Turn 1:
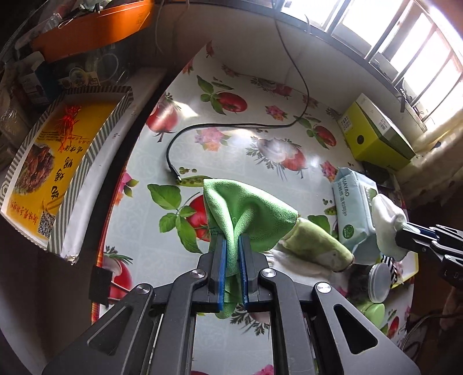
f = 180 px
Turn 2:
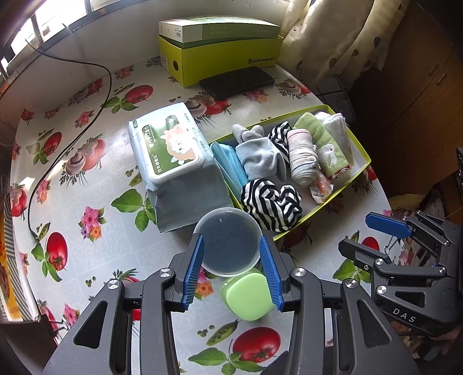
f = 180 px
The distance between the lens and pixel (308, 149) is 22.3 cm.
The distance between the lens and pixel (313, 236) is 24.2 cm.
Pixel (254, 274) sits 16.2 cm from the camera.
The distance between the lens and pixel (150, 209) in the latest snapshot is 23.1 cm.
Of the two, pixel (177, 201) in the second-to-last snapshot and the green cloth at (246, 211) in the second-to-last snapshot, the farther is pixel (177, 201) in the second-to-last snapshot.
